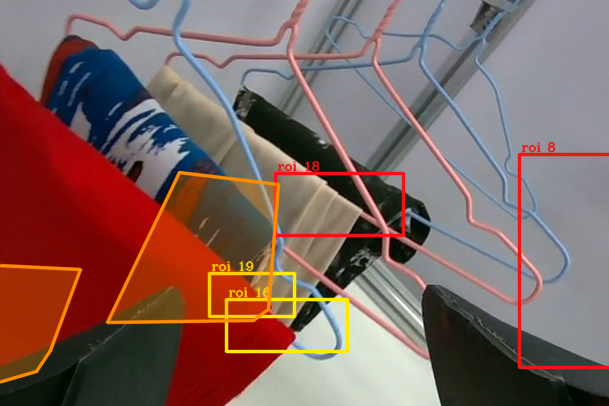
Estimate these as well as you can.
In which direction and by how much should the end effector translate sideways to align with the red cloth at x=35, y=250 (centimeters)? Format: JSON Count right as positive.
{"right_cm": -18.2}

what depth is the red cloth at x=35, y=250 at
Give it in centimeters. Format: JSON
{"answer_cm": 31.0}

